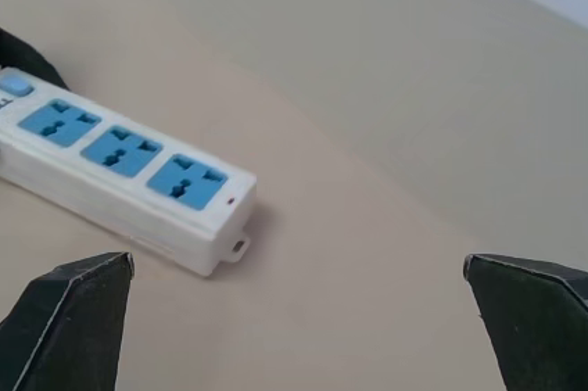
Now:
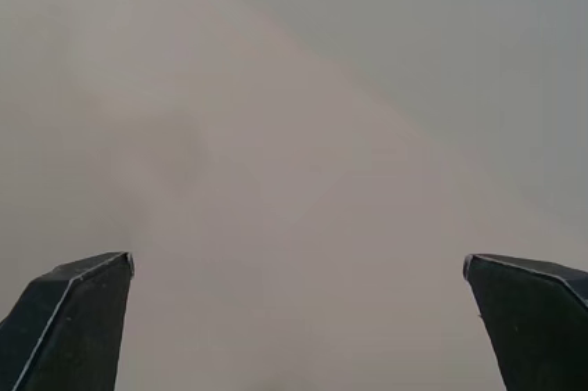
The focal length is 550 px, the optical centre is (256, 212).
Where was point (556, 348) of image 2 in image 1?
on the gripper
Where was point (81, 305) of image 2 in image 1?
on the gripper
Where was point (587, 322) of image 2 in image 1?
on the gripper
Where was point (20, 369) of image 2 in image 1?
on the gripper
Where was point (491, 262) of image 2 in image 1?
on the gripper
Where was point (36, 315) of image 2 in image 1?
on the gripper
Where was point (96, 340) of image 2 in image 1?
on the gripper
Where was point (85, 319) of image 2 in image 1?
on the gripper
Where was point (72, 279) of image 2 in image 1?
on the gripper
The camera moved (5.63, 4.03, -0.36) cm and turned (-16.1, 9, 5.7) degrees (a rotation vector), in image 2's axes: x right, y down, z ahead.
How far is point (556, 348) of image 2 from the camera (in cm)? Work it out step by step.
Same point in image 1: it moves with the camera, so can't triangulate
Depth ~ 7.6 cm
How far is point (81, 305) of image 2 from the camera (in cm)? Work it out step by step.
Same point in image 1: it moves with the camera, so can't triangulate
Depth ~ 7.6 cm
